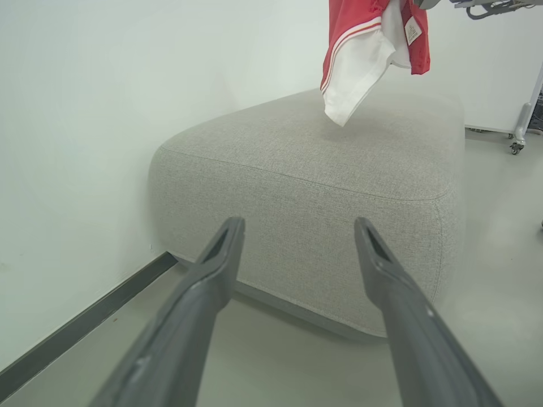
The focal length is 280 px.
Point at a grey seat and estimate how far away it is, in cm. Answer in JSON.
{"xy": [306, 170], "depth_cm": 39.1}
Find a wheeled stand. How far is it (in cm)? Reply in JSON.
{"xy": [526, 96], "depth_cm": 145.7}
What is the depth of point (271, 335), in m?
0.534
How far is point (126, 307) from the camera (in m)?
0.575
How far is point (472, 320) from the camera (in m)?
0.577
